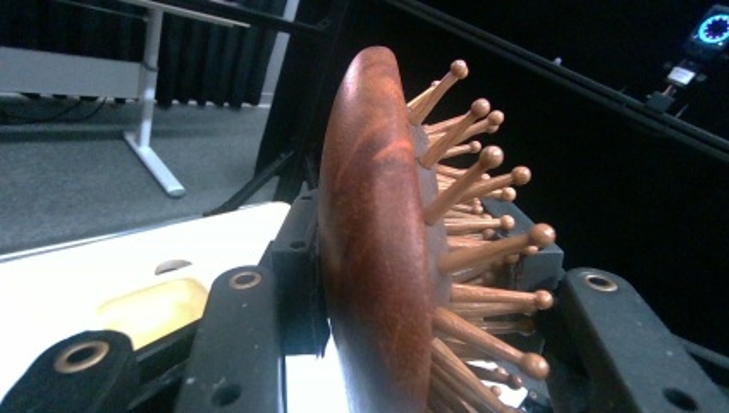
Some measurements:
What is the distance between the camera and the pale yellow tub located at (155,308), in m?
0.280 m

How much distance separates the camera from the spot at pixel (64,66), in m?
1.341 m

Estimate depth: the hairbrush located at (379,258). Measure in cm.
6.2 cm

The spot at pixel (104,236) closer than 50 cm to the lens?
no

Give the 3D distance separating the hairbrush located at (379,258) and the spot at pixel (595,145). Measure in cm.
108.9 cm

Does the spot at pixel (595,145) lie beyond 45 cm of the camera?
yes

